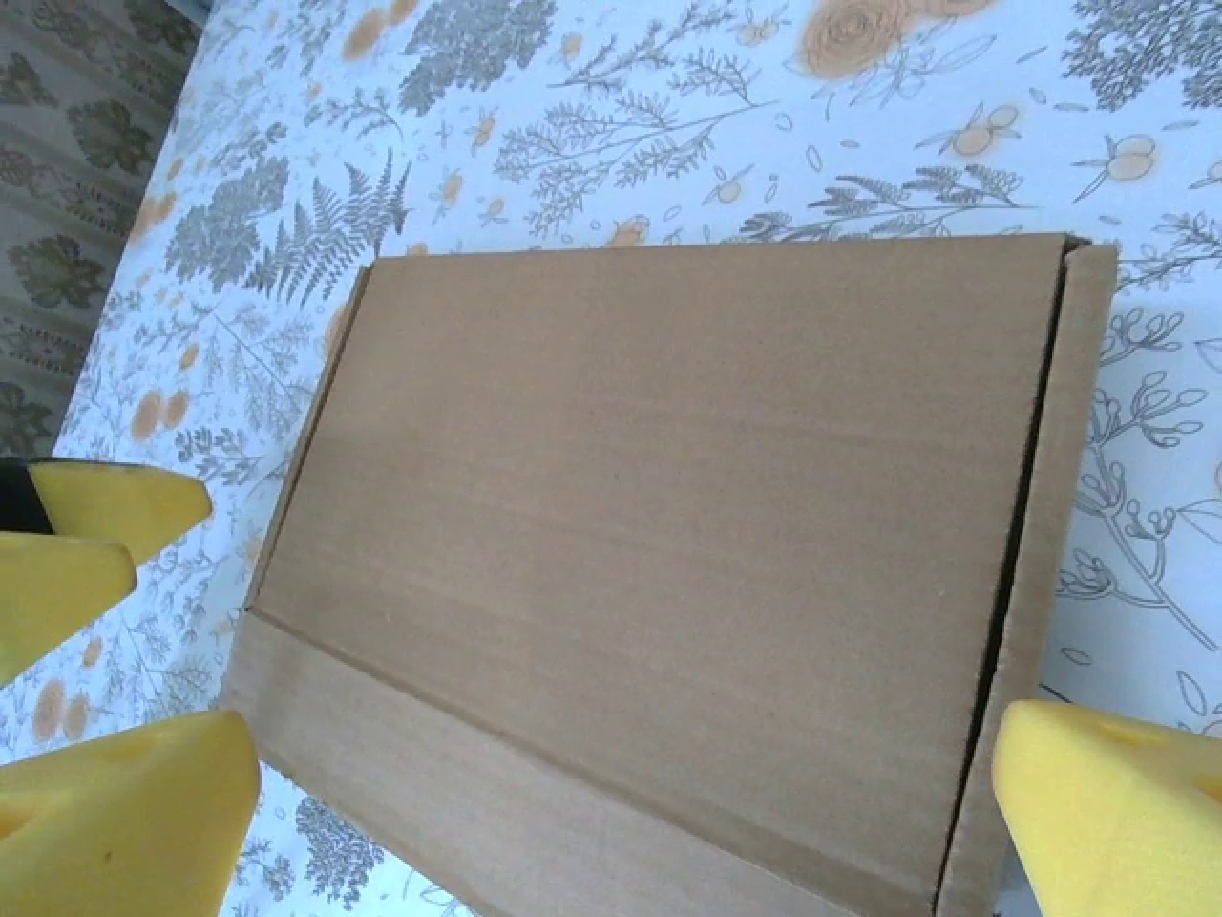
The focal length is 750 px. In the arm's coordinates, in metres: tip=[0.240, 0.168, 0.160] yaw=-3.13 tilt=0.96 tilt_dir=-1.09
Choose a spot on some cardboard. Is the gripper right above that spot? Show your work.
Cardboard: pixel (652, 593)
Spot straight below the gripper: (852, 744)
Gap right in the picture: about -0.051 m
Gap up in the picture: about 0.041 m
Picture right, in the arm's axes = (cos(yaw), sin(yaw)) = (cos(-3.13), sin(-3.13)) = (-1.000, -0.012)
Picture up, in the arm's axes = (-sin(yaw), cos(yaw)) = (0.012, -1.000)
Move = gap right * picture right + gap up * picture up = -0.051 * (-1.000, -0.012) + 0.041 * (0.012, -1.000) = (0.051, -0.040) m
Target = tip + move = (0.240, 0.168) + (0.051, -0.040) = (0.291, 0.128) m
Distance to move = sqrt(0.051^2 + (-0.040)^2) = 0.065 m
Lined up (within 0.02 m)? 0.065 >= 0.02, so no
